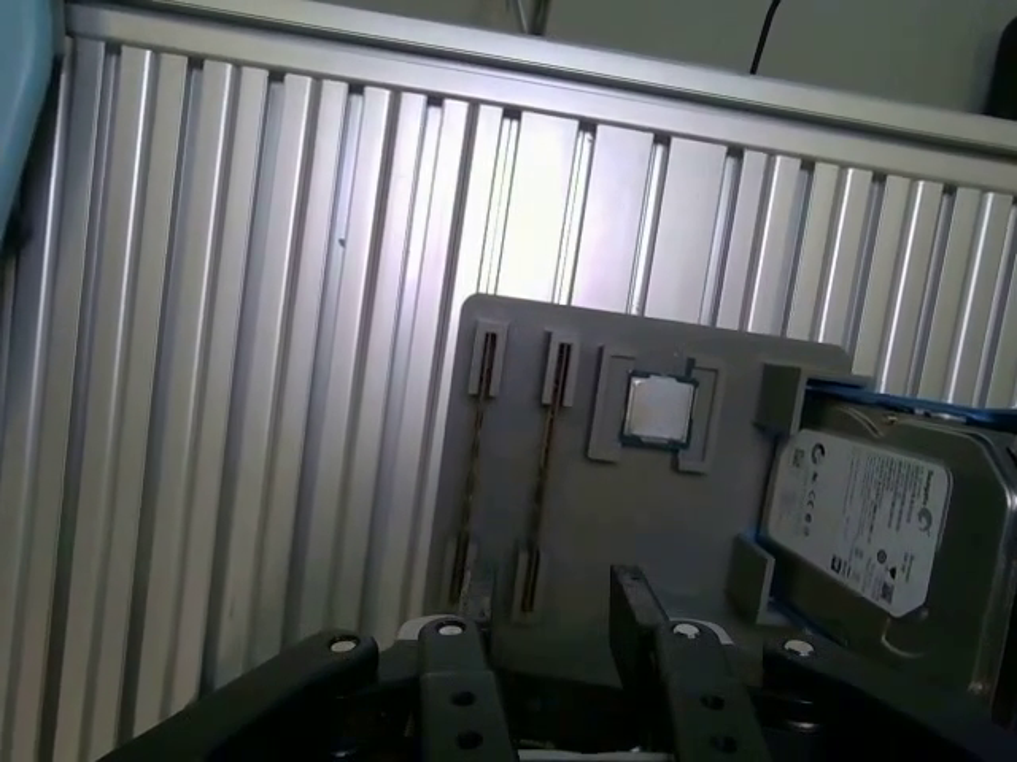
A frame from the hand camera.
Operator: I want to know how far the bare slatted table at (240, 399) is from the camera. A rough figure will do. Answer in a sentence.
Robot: The camera is 32cm from the bare slatted table at (240, 399).
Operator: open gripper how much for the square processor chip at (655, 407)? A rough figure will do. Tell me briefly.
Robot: 3cm, roughly.
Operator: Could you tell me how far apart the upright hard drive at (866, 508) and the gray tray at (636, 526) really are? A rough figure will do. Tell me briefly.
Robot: Best guess: 11cm.
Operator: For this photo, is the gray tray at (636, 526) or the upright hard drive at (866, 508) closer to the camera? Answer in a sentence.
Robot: That would be the upright hard drive.
